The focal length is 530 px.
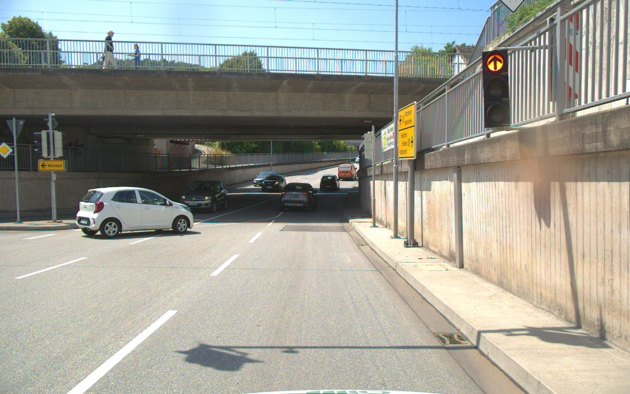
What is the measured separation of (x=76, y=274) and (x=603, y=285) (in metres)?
8.48

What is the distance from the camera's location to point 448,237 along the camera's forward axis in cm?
1077

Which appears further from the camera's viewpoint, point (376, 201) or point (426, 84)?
point (426, 84)

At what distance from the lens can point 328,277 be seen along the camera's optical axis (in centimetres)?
952

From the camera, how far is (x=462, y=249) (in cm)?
965

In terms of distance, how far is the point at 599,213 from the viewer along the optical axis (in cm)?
509

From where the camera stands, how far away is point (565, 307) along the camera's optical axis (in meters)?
5.90

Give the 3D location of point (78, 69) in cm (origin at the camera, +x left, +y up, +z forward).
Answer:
(1057, 518, 2321)

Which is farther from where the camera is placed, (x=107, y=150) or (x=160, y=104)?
(x=107, y=150)

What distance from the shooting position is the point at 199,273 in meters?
9.86

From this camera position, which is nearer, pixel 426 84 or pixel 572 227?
pixel 572 227

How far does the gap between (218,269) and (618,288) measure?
7.18 meters

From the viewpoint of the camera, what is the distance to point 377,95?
1125 inches

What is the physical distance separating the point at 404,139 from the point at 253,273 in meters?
5.59

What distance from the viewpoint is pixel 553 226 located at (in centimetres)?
612

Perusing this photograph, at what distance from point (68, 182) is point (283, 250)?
1996cm

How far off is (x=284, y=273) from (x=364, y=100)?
19.6 metres

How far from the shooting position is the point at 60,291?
8.07 meters

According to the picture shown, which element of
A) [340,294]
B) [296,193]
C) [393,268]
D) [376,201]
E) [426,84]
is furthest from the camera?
[296,193]

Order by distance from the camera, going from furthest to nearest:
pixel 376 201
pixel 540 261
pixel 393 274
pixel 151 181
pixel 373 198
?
1. pixel 151 181
2. pixel 373 198
3. pixel 376 201
4. pixel 393 274
5. pixel 540 261

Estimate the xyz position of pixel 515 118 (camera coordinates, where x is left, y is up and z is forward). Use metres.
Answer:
(-2.71, 1.00, 7.35)

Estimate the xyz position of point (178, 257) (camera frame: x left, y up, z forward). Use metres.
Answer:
(3.22, -1.38, 12.07)

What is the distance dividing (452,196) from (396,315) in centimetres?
421
